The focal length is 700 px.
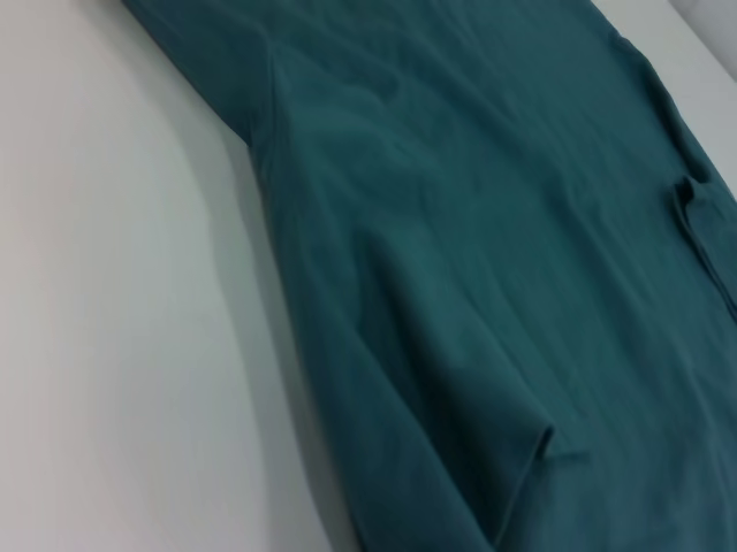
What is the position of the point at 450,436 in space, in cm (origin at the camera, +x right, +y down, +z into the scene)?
(2.9, 5.0, 22.6)

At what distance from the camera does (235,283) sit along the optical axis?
0.763 ft

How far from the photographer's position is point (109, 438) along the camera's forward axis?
0.591ft

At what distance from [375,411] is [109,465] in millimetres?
78

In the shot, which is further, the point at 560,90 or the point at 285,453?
the point at 560,90

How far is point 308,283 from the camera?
238 millimetres

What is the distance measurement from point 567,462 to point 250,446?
0.392 feet

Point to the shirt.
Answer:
(495, 289)

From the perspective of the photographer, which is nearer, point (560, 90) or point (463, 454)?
point (463, 454)

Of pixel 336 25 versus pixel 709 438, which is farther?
pixel 336 25

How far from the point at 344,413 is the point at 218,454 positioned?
41 millimetres

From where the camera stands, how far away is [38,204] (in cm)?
21.0

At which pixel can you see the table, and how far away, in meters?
[105,299], 0.203 meters

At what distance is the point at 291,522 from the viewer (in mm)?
194

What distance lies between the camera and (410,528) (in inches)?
7.89

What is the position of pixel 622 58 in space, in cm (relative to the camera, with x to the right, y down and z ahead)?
(23.0, -19.7, 62.4)

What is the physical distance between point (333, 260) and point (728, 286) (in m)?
0.32

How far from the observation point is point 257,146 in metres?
0.27

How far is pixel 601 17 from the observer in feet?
2.13
